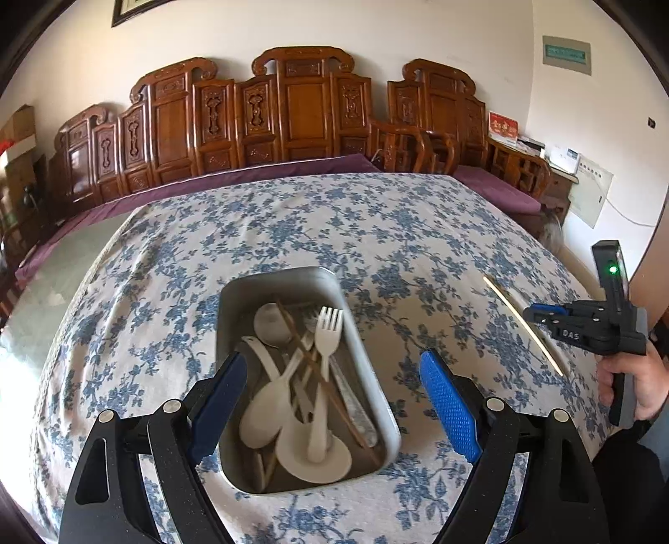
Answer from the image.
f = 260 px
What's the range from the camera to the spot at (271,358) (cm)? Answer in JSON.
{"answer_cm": 24.8}

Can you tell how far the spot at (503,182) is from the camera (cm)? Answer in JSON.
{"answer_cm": 109.7}

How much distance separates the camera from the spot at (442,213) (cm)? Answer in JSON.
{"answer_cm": 51.5}

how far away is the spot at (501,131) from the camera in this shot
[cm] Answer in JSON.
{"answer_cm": 124.2}

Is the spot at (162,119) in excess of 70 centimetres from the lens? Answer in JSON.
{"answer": true}

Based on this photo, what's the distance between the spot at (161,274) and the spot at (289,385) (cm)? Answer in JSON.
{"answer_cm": 29.5}

